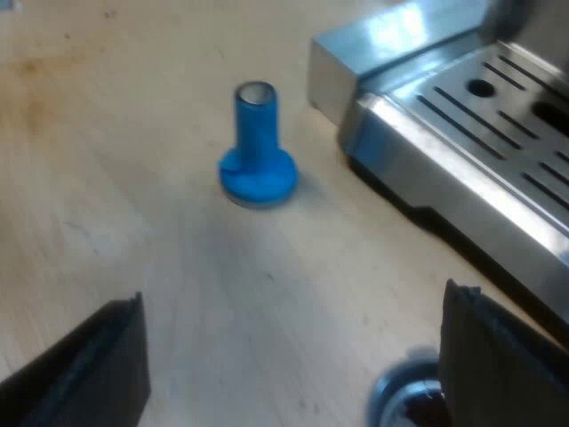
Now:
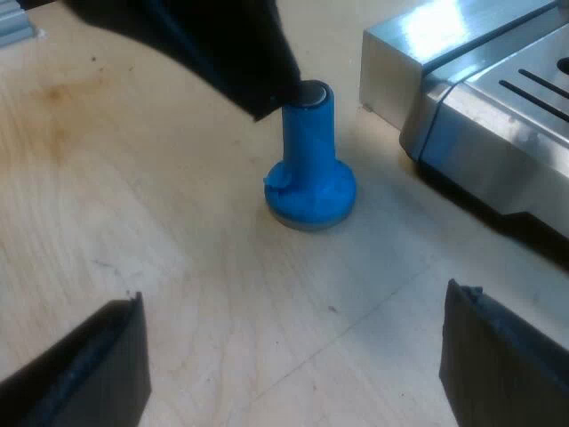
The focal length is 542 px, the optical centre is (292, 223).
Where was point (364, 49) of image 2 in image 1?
[313, 54]
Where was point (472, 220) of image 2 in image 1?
[389, 208]
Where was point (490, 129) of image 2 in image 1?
[405, 136]
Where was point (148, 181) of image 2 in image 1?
[116, 156]
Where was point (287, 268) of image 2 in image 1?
[234, 239]
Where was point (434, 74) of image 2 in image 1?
[365, 84]
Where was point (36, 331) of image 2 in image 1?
[15, 279]
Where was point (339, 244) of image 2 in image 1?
[278, 221]
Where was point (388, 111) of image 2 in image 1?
[329, 110]
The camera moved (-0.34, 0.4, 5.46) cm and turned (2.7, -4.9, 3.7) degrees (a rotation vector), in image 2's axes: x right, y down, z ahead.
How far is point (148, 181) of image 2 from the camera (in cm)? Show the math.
Same point in image 1: (116, 156)
Lens distortion: small
Corrected for the turn = (116, 156) rotated by (-2.7, 4.9, -3.7) degrees = (164, 193)
Shift in x = 164 - 148 = 16 px
Pixels from centre = 164 - 292 = -128 px
Depth = (focal length * move right - pixels from centre * move ahead) / shift = (542 * (-0.34) - (-128) * 5.46) / 16 = (-184.28 - (-698.88)) / 16 = 514.6 / 16 = 32.2 cm
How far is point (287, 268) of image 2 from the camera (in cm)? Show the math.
Same point in image 1: (234, 239)
Lens distortion: small
Corrected for the turn = (234, 239) rotated by (-2.7, 4.9, -3.7) degrees = (282, 267)
Shift in x = 282 - 287 = -5 px, too small to triangulate
Depth by eye ~ 27.3 cm
